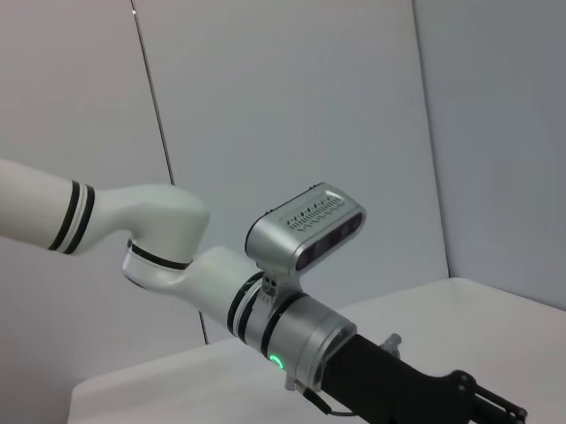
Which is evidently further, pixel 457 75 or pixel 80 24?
pixel 457 75

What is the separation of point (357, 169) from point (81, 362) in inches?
18.38

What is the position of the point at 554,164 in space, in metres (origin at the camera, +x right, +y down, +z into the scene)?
(0.314, -0.055, 0.679)

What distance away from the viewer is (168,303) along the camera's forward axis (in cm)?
81.1

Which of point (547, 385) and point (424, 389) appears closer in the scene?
point (424, 389)

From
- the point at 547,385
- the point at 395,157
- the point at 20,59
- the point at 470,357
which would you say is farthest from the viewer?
the point at 395,157

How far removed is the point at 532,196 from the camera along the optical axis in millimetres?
728

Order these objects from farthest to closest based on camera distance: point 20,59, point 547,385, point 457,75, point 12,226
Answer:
point 457,75 → point 20,59 → point 547,385 → point 12,226

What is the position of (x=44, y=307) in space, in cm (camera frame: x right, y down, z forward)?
(-30.4, 12.1, 76.2)

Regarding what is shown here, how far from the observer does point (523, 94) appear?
27.52 inches

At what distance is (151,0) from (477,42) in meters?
0.419

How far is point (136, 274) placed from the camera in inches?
19.63

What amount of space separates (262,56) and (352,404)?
531 millimetres

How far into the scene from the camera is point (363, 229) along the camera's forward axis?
2.916 feet

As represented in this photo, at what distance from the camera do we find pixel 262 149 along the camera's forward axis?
0.826 meters

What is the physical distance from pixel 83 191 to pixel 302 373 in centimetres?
22.5

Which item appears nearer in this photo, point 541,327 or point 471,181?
point 541,327

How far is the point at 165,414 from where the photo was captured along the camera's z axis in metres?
0.641

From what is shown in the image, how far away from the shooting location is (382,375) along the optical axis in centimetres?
41.0

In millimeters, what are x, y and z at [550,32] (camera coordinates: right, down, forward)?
(291, -195, 637)

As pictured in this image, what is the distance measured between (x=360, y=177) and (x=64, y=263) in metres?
0.428

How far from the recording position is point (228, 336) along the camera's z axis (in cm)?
84.2

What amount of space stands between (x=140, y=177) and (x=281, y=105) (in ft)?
0.713
